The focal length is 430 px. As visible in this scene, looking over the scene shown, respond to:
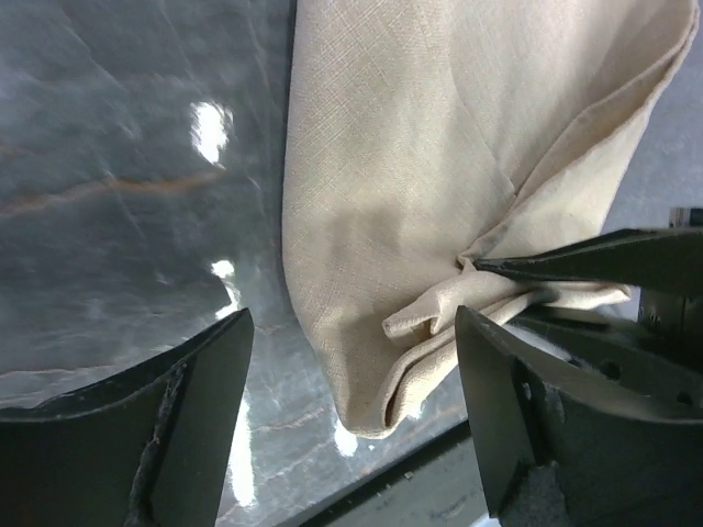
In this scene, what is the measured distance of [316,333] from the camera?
0.173m

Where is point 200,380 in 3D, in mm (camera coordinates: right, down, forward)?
(-37, 27, 100)

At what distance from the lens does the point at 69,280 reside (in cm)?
12.3

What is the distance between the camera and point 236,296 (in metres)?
0.158

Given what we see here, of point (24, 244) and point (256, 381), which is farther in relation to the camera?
point (256, 381)

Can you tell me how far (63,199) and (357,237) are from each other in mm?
102

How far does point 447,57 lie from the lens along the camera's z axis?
17.1 cm

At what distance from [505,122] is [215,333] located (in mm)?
165

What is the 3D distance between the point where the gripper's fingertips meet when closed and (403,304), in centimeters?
5.0

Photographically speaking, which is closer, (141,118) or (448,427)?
(141,118)

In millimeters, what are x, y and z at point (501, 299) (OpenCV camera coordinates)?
(67, 16, 202)

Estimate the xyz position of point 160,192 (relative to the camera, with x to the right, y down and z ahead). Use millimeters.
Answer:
(-60, -22, 130)

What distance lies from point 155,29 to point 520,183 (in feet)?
0.582

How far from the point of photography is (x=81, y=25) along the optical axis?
105 millimetres

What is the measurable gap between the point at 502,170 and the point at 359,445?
0.165m

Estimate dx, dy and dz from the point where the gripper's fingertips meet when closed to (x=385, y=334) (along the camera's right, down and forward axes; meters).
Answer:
(0.013, 0.011, 0.033)

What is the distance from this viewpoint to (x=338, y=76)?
147 millimetres

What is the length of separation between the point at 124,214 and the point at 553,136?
0.671ft

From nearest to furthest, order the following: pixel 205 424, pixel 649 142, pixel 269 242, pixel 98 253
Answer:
pixel 205 424 → pixel 98 253 → pixel 269 242 → pixel 649 142

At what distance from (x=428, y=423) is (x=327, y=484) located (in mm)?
76

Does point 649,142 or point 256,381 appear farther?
point 649,142

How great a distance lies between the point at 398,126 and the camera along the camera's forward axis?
170 mm

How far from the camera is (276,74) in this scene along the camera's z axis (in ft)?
0.449

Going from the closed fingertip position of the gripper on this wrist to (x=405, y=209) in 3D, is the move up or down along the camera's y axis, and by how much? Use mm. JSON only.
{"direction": "up", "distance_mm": 43}

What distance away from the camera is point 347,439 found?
22.9cm

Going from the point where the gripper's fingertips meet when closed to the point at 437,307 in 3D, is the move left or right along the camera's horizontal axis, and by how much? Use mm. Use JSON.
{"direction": "right", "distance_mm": 34}

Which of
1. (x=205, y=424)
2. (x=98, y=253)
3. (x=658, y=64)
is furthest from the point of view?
(x=658, y=64)
